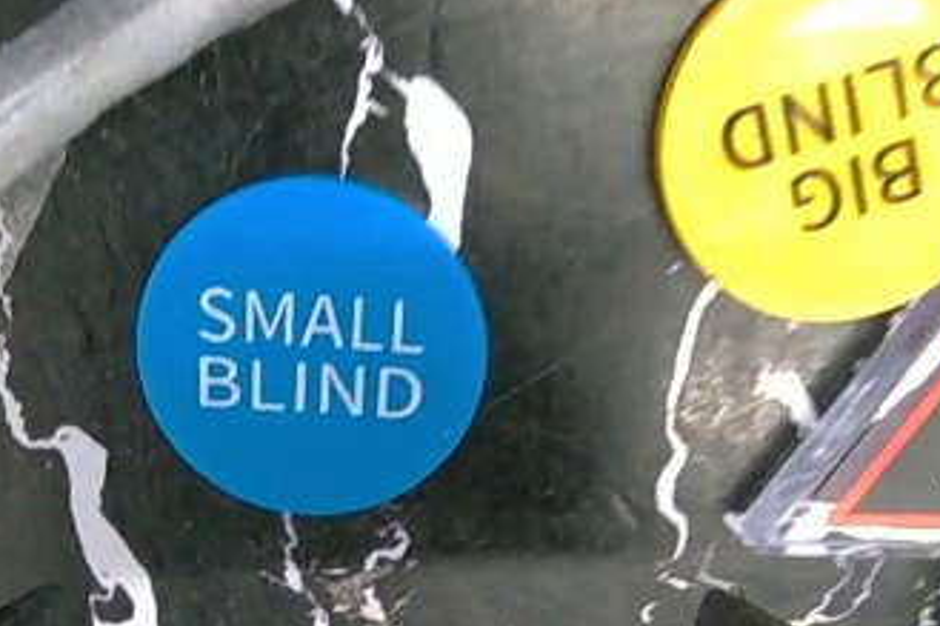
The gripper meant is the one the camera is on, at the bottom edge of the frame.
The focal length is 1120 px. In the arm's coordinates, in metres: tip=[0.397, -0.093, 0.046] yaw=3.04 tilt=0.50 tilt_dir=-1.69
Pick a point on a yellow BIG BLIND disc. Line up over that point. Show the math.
Yellow BIG BLIND disc: pixel (855, 98)
Where the gripper would land: (390, 525)
Gap right in the image: about 0.062 m
Gap up in the image: about 0.066 m
Image right, in the arm's axes = (cos(yaw), sin(yaw)) = (cos(3.04), sin(3.04)) = (-0.995, 0.101)
Image up, in the arm's axes = (-sin(yaw), cos(yaw)) = (-0.101, -0.995)
Move = gap right * image right + gap up * image up = 0.062 * (-0.995, 0.101) + 0.066 * (-0.101, -0.995) = (-0.068, -0.059) m
Target = tip + move = (0.397, -0.093) + (-0.068, -0.059) = (0.329, -0.152) m
Length of the move = sqrt((-0.068)^2 + (-0.059)^2) = 0.090 m
Lined up to begin with (within 0.02 m)? 0.090 >= 0.02, so no
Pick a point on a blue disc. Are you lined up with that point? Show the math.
Blue disc: pixel (315, 335)
Where the gripper would land: (390, 525)
Gap right in the image: about -0.010 m
Gap up in the image: about 0.032 m
Image right, in the arm's axes = (cos(yaw), sin(yaw)) = (cos(3.04), sin(3.04)) = (-0.995, 0.101)
Image up, in the arm's axes = (-sin(yaw), cos(yaw)) = (-0.101, -0.995)
Move = gap right * image right + gap up * image up = -0.010 * (-0.995, 0.101) + 0.032 * (-0.101, -0.995) = (0.007, -0.033) m
Target = tip + move = (0.397, -0.093) + (0.007, -0.033) = (0.404, -0.126) m
Length of the move = sqrt(0.007^2 + (-0.033)^2) = 0.034 m
Lined up (within 0.02 m)? 0.034 >= 0.02, so no
